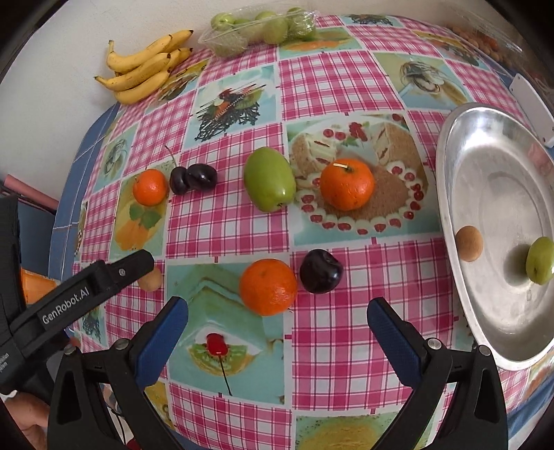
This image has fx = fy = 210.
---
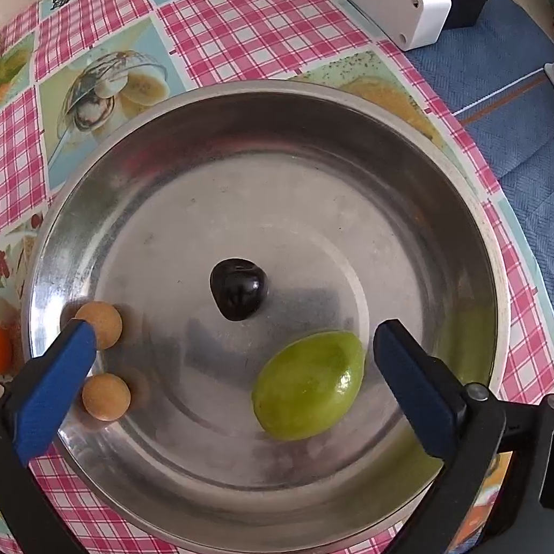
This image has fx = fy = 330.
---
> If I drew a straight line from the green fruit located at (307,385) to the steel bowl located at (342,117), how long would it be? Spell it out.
twelve centimetres
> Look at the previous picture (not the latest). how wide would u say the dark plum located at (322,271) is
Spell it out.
three centimetres
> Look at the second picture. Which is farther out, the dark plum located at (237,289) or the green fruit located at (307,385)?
the dark plum
